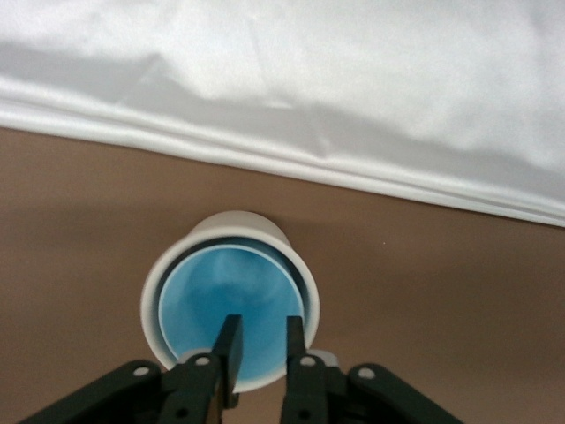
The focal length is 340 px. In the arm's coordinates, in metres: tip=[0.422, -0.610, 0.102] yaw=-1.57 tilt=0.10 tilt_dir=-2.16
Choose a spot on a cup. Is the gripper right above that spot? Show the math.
Cup: pixel (236, 265)
Spot straight below the gripper: (261, 290)
Error right in the picture ≈ -0.017 m
Error up in the picture ≈ 0.017 m
Picture right, in the arm's axes = (cos(yaw), sin(yaw)) = (cos(-1.57), sin(-1.57)) = (0.001, -1.000)
Picture up, in the arm's axes = (-sin(yaw), cos(yaw)) = (1.000, 0.001)
Move = error right · picture right + error up · picture up = -0.017 · (0.001, -1.000) + 0.017 · (1.000, 0.001) = (0.017, 0.017) m
Target = tip + move = (0.422, -0.610) + (0.017, 0.017) = (0.439, -0.593) m
Length of the move = √(0.017² + 0.017²) = 0.024 m
Lined up (within 0.02 m)? 0.024 ≥ 0.02, so no
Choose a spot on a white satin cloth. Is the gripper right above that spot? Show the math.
White satin cloth: pixel (430, 102)
Spot straight below the gripper: (261, 290)
Error right in the picture ≈ 0.128 m
Error up in the picture ≈ 0.131 m
Picture right, in the arm's axes = (cos(yaw), sin(yaw)) = (cos(-1.57), sin(-1.57)) = (0.001, -1.000)
Picture up, in the arm's axes = (-sin(yaw), cos(yaw)) = (1.000, 0.001)
Move = error right · picture right + error up · picture up = 0.128 · (0.001, -1.000) + 0.131 · (1.000, 0.001) = (0.131, -0.128) m
Target = tip + move = (0.422, -0.610) + (0.131, -0.128) = (0.553, -0.738) m
Length of the move = √(0.131² + (-0.128)²) = 0.183 m
Lined up (within 0.02 m)? 0.183 ≥ 0.02, so no
